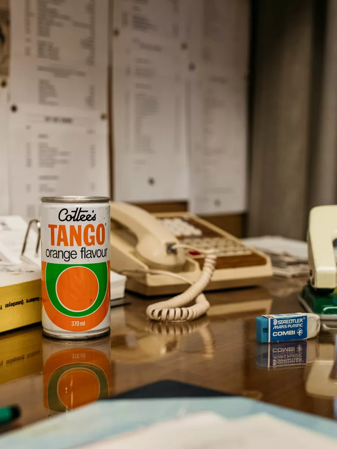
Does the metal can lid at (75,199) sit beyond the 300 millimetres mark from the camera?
yes
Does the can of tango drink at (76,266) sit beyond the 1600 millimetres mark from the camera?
no
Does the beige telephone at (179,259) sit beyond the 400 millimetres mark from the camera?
yes
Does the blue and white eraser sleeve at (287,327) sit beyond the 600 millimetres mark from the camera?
yes
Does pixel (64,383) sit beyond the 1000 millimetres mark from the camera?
no
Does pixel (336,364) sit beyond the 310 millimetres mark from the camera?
yes
